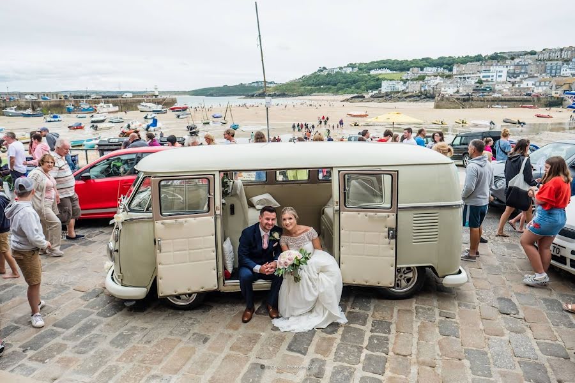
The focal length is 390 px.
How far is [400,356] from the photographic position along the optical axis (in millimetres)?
4543

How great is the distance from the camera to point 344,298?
5.93 meters

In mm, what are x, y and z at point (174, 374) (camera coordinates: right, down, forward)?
(-1240, 2002, 4297)

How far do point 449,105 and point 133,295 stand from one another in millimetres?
83891

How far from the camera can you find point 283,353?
4.62 metres

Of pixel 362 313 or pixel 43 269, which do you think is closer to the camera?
pixel 362 313

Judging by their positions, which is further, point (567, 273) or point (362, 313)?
point (567, 273)

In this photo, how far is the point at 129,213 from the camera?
5293mm

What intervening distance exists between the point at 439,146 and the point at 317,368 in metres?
5.04

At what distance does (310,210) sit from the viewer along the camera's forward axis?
23.9 ft

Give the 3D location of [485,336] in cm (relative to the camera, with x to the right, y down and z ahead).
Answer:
(249, 182, 492)

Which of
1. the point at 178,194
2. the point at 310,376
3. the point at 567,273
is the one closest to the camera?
the point at 310,376

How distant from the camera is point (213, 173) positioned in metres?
5.22

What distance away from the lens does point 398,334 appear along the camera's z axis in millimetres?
4969

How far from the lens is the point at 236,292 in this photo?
6199 millimetres

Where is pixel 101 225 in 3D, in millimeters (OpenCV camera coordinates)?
(-4621, 835, 9781)

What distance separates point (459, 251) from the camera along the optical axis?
5586mm

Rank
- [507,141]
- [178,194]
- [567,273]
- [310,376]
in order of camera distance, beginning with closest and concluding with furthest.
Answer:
[310,376] → [178,194] → [567,273] → [507,141]

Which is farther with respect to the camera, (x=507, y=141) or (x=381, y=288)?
(x=507, y=141)

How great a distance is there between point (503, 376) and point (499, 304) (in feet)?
5.83

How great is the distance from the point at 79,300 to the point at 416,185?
5.32 metres

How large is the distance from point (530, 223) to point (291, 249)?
151 inches

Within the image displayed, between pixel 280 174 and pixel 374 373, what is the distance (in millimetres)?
3981
